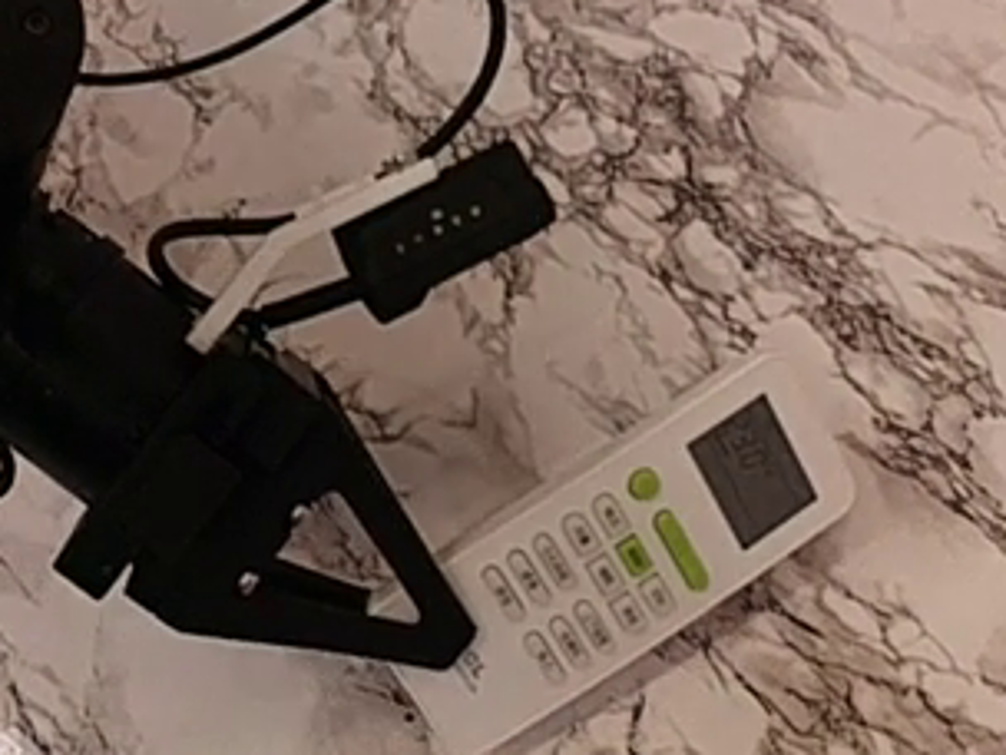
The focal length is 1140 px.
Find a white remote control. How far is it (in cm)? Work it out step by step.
Location: (610, 557)
Opposite edges: (407, 690), (819, 425)
Size in the image = √((819 − 407)² + (690 − 425)²) = 490 px
Actual size ≈ 13.9 cm
Distance = focal length × actual size ÷ size in the image = 1140 × 13.9 ÷ 490 = 32.3 cm
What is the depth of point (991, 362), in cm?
39.8
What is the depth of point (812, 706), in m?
0.321
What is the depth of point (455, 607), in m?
0.288
